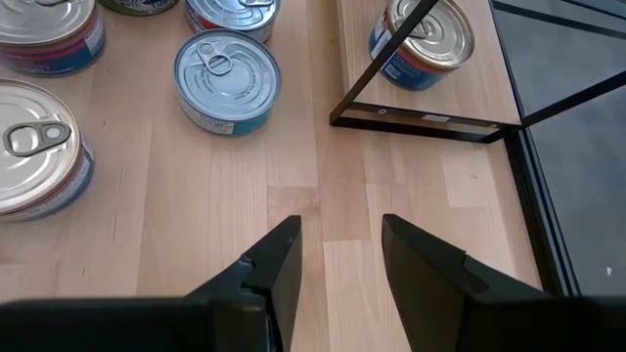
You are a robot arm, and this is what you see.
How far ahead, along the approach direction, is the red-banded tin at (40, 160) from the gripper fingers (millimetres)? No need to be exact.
about 87 mm
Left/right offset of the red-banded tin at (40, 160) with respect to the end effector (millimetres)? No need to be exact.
left: 176 mm
